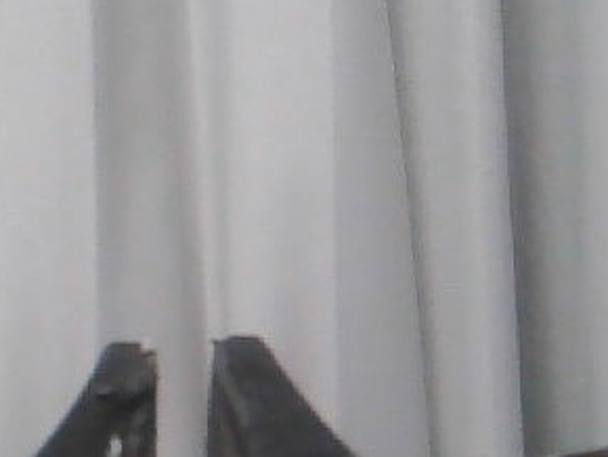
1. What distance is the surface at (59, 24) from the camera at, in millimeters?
Somewhere near 636 millimeters.
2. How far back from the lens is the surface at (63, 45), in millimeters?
About 639 millimeters from the camera.
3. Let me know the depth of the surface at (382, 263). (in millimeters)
About 739 millimeters from the camera.
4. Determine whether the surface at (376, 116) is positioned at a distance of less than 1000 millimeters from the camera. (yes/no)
yes
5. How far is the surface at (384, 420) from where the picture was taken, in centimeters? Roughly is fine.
75 centimeters.
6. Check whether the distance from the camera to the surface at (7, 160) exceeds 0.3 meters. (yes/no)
yes
